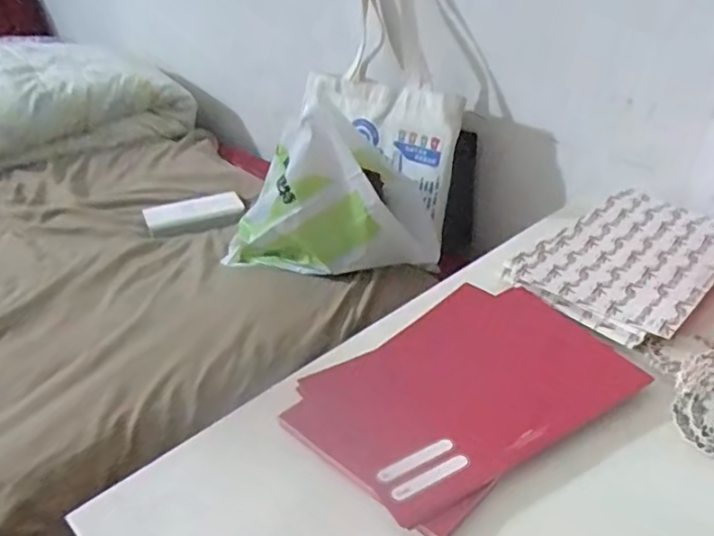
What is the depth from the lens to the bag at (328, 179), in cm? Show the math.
Opposite edges: (222, 258), (439, 258)
Actual size across the line of sight ≈ 32.2 cm
Size in pixels = 439 - 222 = 217 px
Focal length ≈ 580 px
Distance = focal length × actual size / size in pixels = 580 × 32.2 / 217 = 86.1 cm
